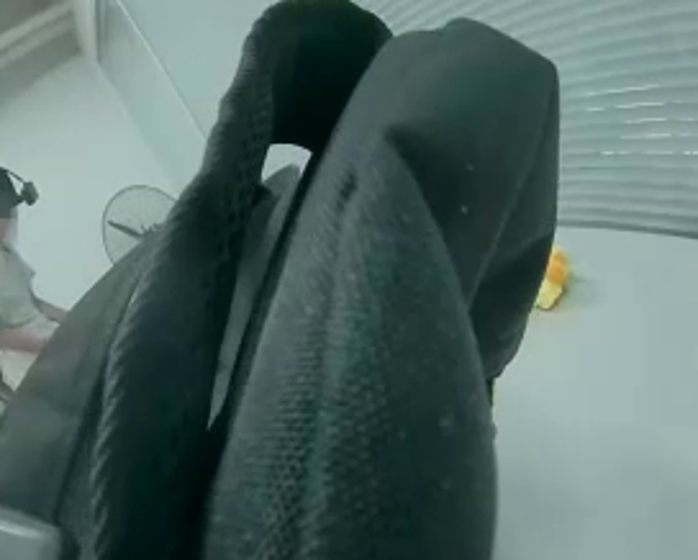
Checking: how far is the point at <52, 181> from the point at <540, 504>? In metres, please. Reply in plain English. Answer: The vector from the point at <52, 181> to the point at <540, 504> has a length of 3.34 metres.
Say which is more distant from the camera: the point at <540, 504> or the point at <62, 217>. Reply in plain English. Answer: When the point at <540, 504> and the point at <62, 217> are compared by camera distance, the farther is the point at <62, 217>.
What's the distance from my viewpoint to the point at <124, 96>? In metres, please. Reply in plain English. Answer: Relative to the camera, the point at <124, 96> sits at a depth of 2.51 metres.
